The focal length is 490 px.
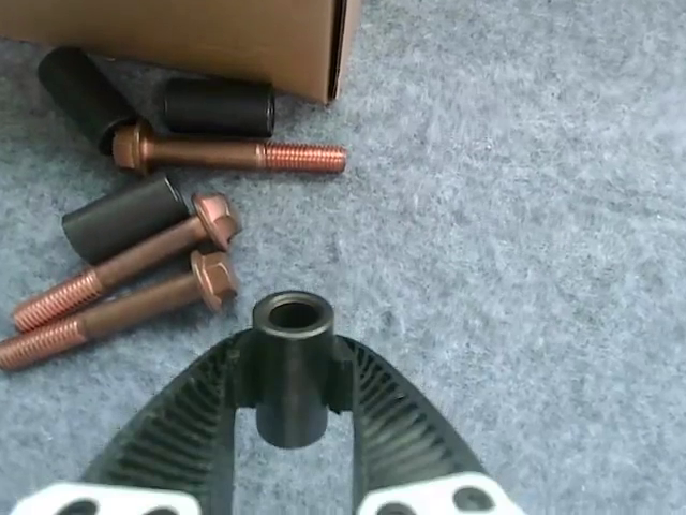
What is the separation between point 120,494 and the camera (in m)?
0.072

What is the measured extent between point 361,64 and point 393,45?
0.014 metres

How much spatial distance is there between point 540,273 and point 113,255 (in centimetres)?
13.8

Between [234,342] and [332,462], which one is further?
[332,462]

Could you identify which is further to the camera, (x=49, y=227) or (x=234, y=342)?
(x=49, y=227)

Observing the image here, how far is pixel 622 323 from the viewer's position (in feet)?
0.530

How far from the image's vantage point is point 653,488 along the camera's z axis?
0.492 feet

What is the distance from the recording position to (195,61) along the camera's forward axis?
0.531ft

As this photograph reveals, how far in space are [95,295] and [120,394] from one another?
0.031 metres

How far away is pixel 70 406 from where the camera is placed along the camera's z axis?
0.481ft

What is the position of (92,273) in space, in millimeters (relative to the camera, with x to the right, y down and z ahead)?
(-74, 8, 149)

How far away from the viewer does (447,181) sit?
0.556ft

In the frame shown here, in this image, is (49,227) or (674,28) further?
(674,28)

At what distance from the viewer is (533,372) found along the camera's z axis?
15.7 cm

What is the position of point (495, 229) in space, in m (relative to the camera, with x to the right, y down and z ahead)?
(0.054, -0.007, 0.166)

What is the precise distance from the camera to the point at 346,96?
175 millimetres

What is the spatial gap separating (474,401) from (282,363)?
0.076m
